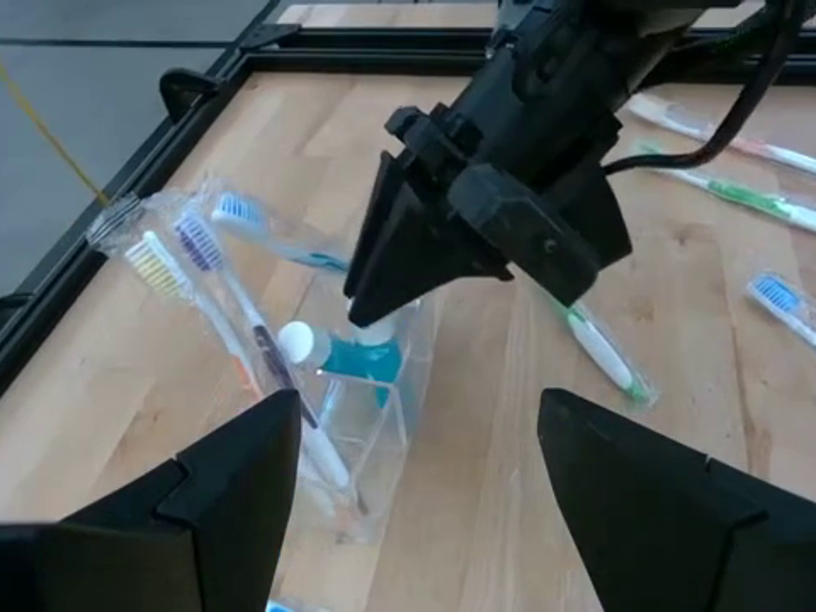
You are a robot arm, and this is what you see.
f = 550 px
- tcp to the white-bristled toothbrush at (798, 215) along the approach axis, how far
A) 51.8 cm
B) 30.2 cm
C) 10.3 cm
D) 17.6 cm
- B
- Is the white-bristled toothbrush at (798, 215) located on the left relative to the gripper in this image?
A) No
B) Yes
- A
